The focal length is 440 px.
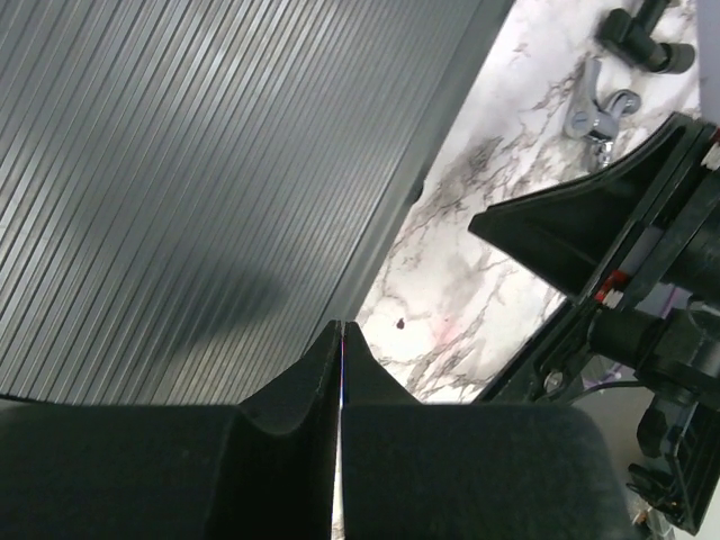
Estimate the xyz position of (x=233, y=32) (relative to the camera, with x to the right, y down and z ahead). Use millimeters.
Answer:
(-42, -78, 140)

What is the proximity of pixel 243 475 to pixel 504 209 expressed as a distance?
244 millimetres

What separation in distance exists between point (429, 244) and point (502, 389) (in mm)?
205

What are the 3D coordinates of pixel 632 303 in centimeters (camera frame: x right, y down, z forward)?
(13.9, 1.4, 22.7)

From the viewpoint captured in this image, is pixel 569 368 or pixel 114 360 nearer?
pixel 114 360

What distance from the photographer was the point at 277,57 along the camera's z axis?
0.489 feet

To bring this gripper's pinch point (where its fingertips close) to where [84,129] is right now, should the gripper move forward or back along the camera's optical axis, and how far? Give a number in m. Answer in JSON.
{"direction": "back", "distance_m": 0.021}

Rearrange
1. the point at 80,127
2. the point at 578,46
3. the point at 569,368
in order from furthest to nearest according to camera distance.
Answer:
1. the point at 569,368
2. the point at 578,46
3. the point at 80,127

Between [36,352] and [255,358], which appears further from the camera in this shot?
[255,358]

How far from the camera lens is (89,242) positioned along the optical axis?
13.7cm

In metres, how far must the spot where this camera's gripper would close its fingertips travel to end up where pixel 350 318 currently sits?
0.04

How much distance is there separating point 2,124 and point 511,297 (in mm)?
391

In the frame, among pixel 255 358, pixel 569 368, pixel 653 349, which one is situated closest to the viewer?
pixel 255 358

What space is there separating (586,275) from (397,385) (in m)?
0.19

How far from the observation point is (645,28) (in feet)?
1.24

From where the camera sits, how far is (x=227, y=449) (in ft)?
0.11

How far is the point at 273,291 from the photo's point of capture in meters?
0.17

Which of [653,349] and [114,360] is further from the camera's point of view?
[653,349]

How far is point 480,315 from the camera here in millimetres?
405

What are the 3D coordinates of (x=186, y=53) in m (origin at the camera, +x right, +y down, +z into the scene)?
(-0.055, -0.069, 0.135)

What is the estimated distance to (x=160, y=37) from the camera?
0.429 ft

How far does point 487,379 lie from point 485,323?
66 millimetres

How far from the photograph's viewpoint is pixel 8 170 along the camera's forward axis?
0.12 metres

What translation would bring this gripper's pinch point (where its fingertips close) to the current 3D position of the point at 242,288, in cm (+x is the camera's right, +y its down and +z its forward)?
(-3.9, -1.4, 1.7)

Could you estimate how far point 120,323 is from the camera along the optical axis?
0.15 metres

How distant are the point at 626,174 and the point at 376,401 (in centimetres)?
19.9

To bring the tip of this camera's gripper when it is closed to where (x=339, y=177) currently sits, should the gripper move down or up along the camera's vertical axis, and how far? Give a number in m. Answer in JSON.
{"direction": "up", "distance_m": 0.057}
